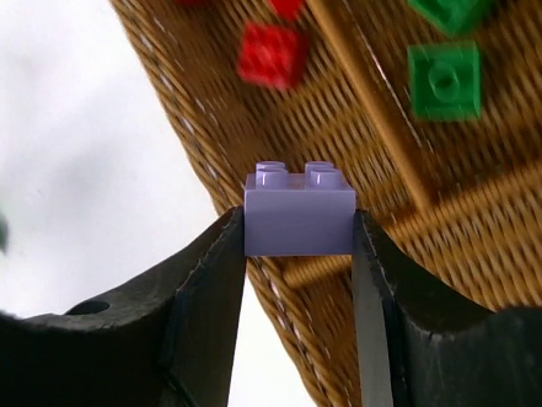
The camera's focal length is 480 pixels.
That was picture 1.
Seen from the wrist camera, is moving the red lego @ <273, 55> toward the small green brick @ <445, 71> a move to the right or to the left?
right
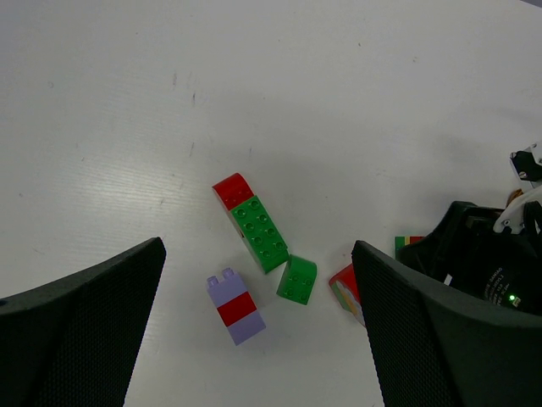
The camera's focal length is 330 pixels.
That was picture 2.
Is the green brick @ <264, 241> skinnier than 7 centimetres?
Yes
